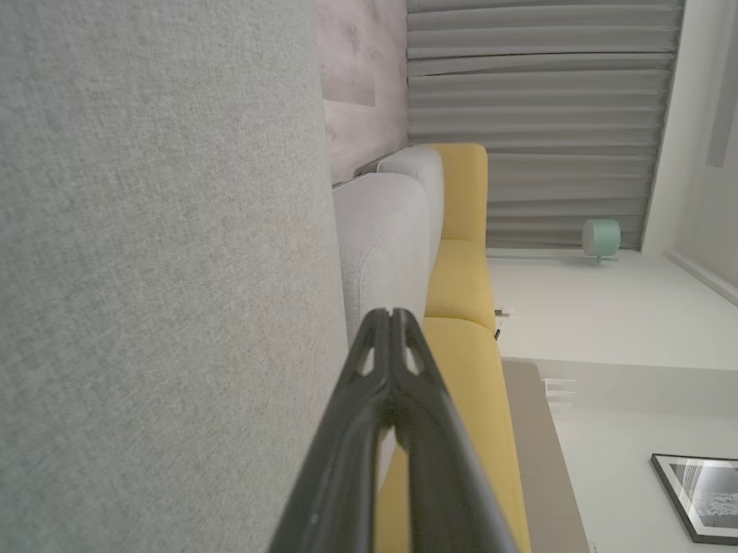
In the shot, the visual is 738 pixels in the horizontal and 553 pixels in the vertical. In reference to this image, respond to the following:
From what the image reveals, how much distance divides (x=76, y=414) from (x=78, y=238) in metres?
0.07

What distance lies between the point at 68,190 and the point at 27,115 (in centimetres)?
2.8

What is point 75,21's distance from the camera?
15.8 centimetres

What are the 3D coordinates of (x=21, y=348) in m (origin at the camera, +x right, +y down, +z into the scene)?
(-0.113, 0.023, 0.133)

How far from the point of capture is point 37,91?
5.58 inches

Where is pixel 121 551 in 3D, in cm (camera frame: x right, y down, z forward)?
(-10.7, 12.0, 17.3)

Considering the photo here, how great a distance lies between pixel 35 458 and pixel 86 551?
49 millimetres

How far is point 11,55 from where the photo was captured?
5.18 inches

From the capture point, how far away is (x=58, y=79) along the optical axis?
5.92 inches

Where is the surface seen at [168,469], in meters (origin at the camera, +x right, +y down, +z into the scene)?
(-0.099, 0.096, 0.202)

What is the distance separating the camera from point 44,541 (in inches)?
5.40

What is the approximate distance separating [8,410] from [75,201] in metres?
0.08

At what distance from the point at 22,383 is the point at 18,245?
4.5 cm

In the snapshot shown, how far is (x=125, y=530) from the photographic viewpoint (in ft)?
0.58

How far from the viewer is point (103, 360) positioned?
0.17 meters

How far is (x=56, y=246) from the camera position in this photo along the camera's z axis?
0.487 ft

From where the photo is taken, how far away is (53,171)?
5.82 inches

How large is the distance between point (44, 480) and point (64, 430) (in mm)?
17
